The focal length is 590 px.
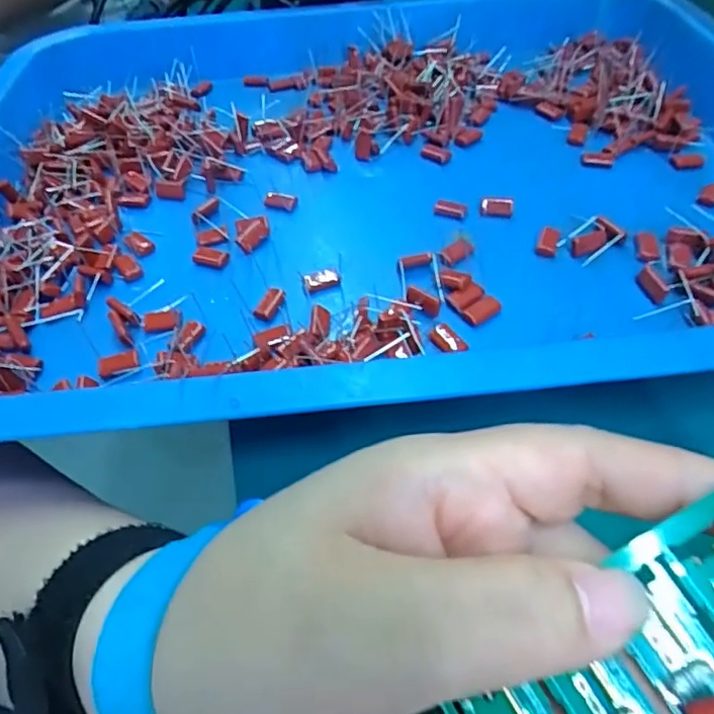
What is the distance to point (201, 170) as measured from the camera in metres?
0.316

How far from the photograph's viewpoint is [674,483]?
0.126m

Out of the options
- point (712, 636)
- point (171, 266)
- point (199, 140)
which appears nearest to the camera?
point (712, 636)

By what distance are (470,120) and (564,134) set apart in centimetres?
5.3

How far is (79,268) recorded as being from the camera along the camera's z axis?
27.0 centimetres

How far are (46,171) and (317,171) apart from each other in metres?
0.145

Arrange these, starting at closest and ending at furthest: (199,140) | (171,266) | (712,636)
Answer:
(712,636), (171,266), (199,140)

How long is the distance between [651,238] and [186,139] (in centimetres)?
24.5

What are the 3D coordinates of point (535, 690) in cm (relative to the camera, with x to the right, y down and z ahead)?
(3.5, 6.6, 11.7)

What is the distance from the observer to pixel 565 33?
39.5 centimetres

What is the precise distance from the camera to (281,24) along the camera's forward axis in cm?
40.4

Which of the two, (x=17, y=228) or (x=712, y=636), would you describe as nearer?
(x=712, y=636)

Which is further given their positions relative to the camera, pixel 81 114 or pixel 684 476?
pixel 81 114

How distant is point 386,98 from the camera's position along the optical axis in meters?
0.356

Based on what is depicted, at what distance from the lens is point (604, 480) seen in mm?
127

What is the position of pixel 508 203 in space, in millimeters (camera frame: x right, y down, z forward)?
(72, -73, 283)

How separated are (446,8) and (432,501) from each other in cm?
38.5

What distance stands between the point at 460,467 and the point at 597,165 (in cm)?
25.0

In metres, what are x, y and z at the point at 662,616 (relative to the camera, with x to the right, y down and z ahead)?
(0.060, 0.051, 0.117)

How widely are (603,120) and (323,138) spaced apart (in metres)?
0.159

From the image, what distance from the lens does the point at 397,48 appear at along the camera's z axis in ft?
1.248

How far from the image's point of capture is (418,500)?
121 millimetres
